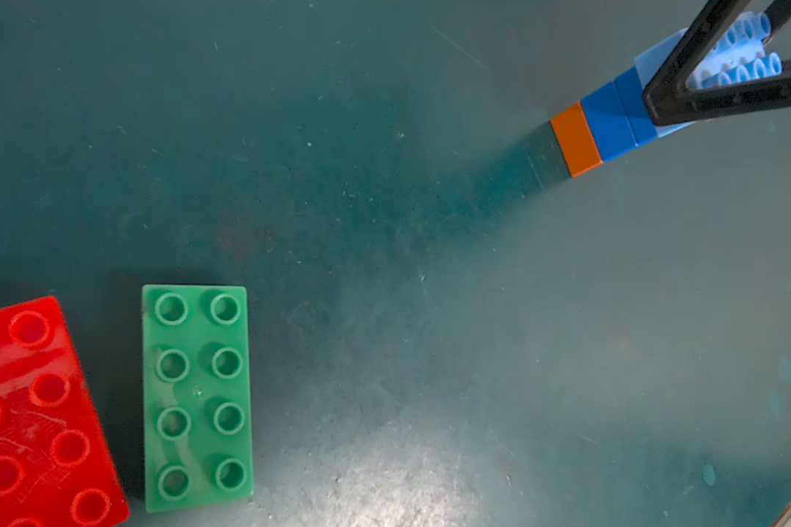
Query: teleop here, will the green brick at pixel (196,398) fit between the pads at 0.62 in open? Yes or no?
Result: No.
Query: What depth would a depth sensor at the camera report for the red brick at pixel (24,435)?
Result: Around 5.2 in.
